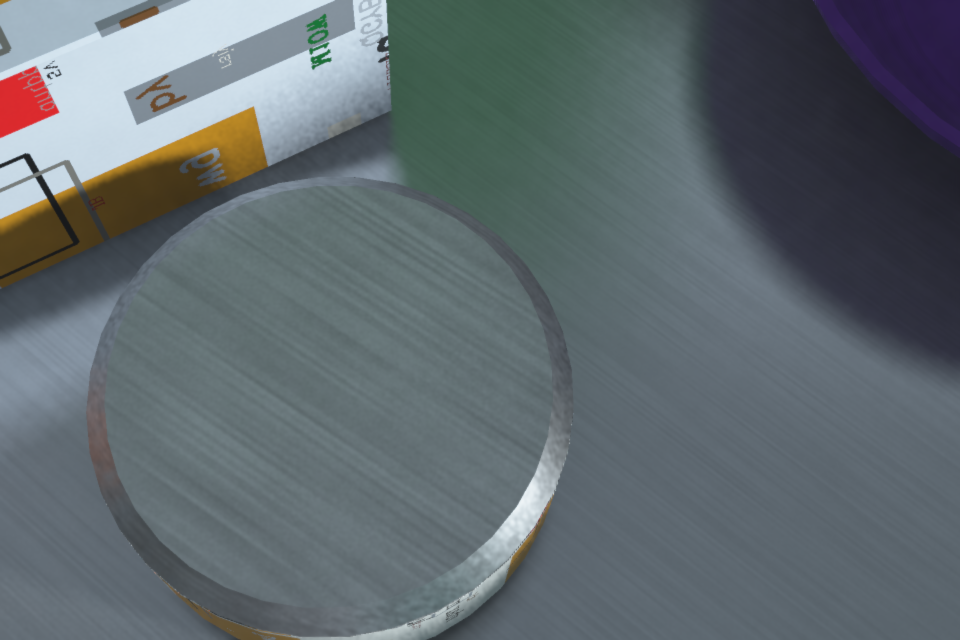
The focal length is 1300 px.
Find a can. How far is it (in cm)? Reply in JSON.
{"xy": [331, 412], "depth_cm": 22.2}
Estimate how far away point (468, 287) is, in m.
0.232
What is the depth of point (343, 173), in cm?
27.9
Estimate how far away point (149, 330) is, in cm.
22.6
